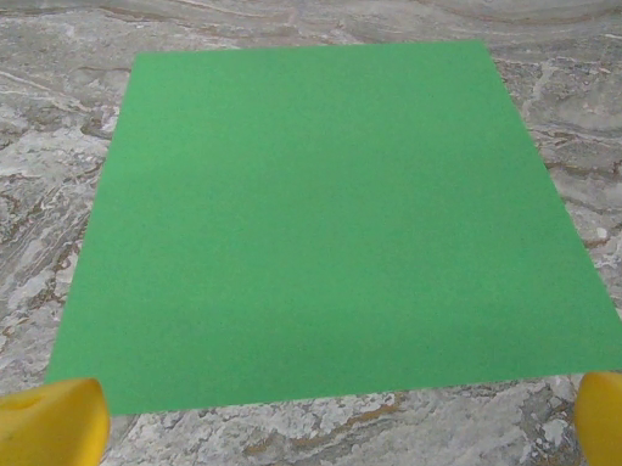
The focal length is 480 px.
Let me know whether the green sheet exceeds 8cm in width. yes
